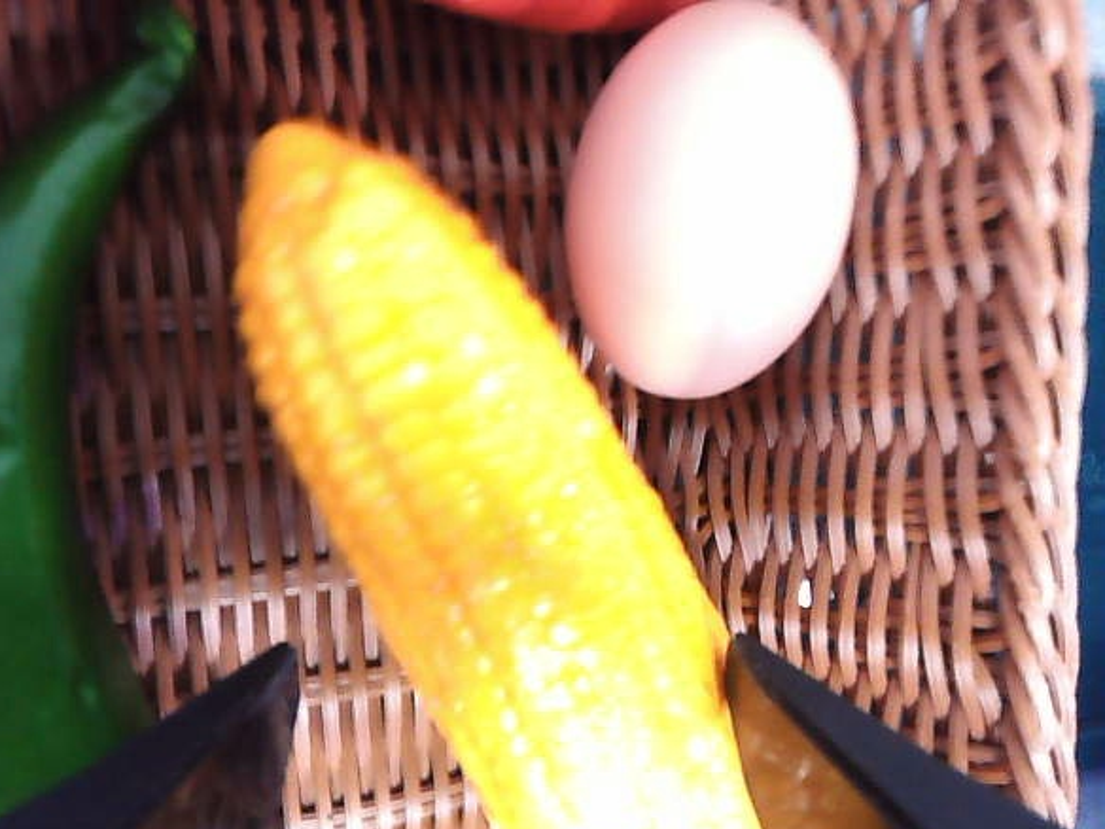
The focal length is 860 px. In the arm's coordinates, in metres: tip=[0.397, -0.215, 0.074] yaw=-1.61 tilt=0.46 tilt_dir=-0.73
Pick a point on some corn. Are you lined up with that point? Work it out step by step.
Corn: pixel (500, 570)
Going straight down, the gripper lands at: (520, 661)
Offset right in the image: about -0.008 m
Offset up in the image: about 0.016 m
Image right, in the arm's axes = (cos(yaw), sin(yaw)) = (cos(-1.61), sin(-1.61)) = (-0.039, -0.999)
Image up, in the arm's axes = (-sin(yaw), cos(yaw)) = (0.999, -0.039)
Move = offset right * image right + offset up * image up = -0.008 * (-0.039, -0.999) + 0.016 * (0.999, -0.039) = (0.016, 0.007) m
Goal = tip + move = (0.397, -0.215) + (0.016, 0.007) = (0.413, -0.208) m
Distance to move = sqrt(0.016^2 + 0.007^2) = 0.017 m
Lined up (within 0.02 m)? 0.017 < 0.02, so yes
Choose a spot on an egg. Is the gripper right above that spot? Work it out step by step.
Egg: pixel (712, 199)
Going straight down, the gripper lands at: (520, 661)
Offset right in the image: about 0.029 m
Offset up in the image: about 0.067 m
Image right, in the arm's axes = (cos(yaw), sin(yaw)) = (cos(-1.61), sin(-1.61)) = (-0.039, -0.999)
Image up, in the arm's axes = (-sin(yaw), cos(yaw)) = (0.999, -0.039)
Move = offset right * image right + offset up * image up = 0.029 * (-0.039, -0.999) + 0.067 * (0.999, -0.039) = (0.066, -0.032) m
Goal = tip + move = (0.397, -0.215) + (0.066, -0.032) = (0.463, -0.247) m
Distance to move = sqrt(0.066^2 + (-0.032)^2) = 0.073 m
Lined up (within 0.02 m)? 0.073 >= 0.02, so no
